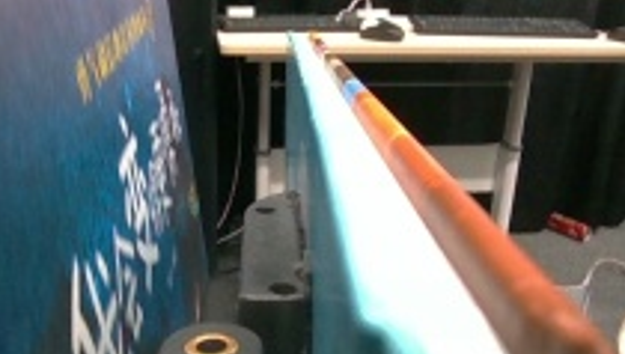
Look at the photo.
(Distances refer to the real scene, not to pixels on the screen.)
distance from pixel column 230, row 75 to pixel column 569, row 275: 123 cm
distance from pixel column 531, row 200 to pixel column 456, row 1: 80 cm
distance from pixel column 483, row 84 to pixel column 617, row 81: 61 cm
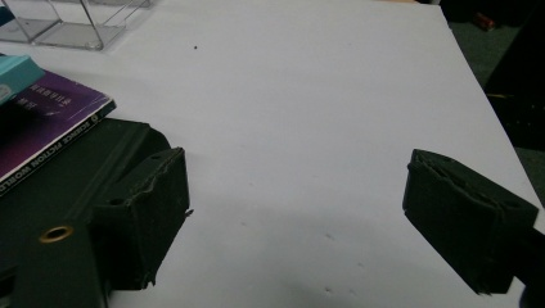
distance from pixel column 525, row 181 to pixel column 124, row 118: 28 cm
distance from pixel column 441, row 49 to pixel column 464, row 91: 7 cm
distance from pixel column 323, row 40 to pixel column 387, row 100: 11 cm
